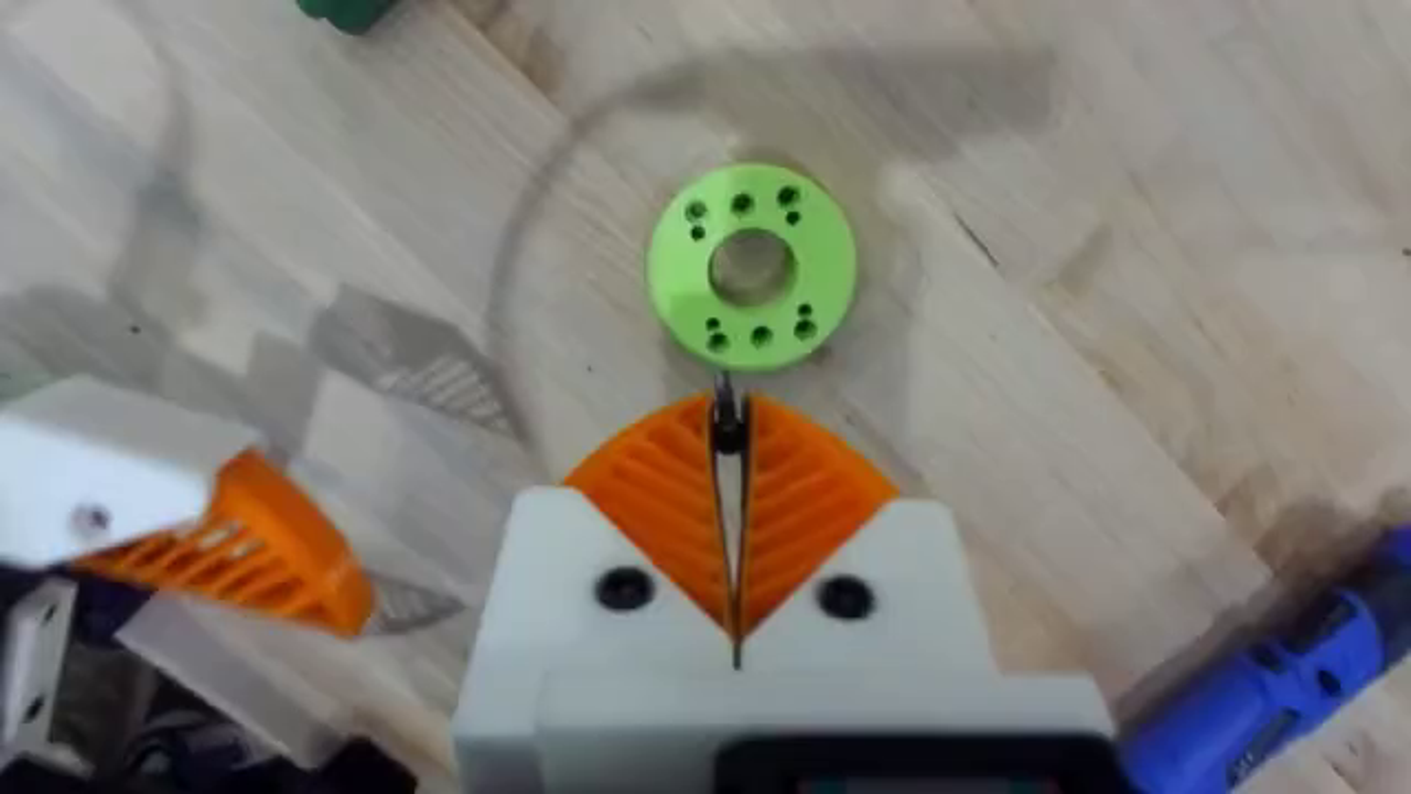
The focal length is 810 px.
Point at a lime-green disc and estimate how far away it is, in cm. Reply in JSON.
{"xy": [752, 197], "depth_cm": 33.3}
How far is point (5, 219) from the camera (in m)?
0.351
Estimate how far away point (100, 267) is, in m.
0.359
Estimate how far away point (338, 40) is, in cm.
33.1
